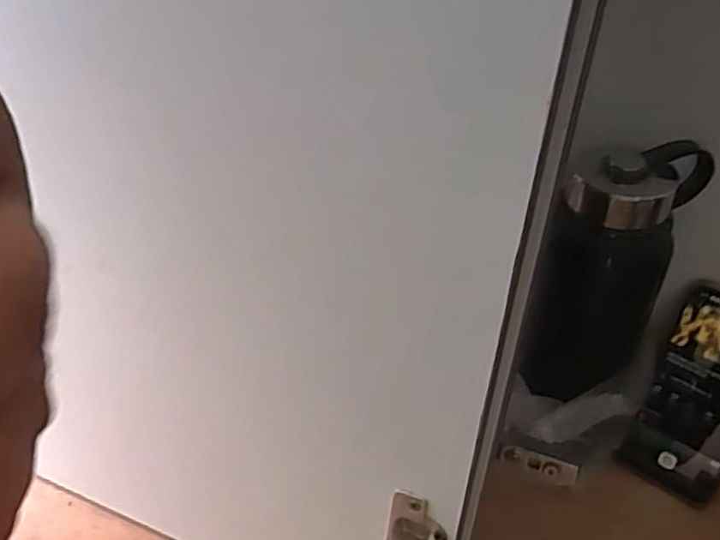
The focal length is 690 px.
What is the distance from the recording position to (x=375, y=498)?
1.527 feet

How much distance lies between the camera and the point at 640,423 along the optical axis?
55.6cm

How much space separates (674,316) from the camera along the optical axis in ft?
1.709

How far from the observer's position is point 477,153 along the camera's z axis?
345 millimetres

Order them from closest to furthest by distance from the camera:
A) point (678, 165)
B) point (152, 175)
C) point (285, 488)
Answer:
point (678, 165) → point (285, 488) → point (152, 175)

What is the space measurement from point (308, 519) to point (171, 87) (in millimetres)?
320

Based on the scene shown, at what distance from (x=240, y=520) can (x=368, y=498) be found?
0.103m

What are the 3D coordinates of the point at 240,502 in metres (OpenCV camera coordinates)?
(-0.088, 0.171, 0.506)

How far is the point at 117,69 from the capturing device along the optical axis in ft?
1.621

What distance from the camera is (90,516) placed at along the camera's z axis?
20.98 inches

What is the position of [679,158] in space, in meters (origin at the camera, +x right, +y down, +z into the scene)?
(0.200, -0.070, 0.432)

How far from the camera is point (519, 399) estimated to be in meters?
0.502

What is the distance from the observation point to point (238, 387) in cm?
51.7

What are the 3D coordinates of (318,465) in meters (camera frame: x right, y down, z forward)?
(-0.029, 0.136, 0.480)

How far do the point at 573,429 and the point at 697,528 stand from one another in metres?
0.156

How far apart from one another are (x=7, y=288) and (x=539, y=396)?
1.493 feet

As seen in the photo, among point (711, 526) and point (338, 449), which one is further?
point (711, 526)

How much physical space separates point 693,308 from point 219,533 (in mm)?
389

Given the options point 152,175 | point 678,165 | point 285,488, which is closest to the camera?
point 678,165

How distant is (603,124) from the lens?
0.474 meters

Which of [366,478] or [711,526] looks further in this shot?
[711,526]

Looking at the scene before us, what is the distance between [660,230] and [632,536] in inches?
9.70

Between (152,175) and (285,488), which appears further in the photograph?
(152,175)
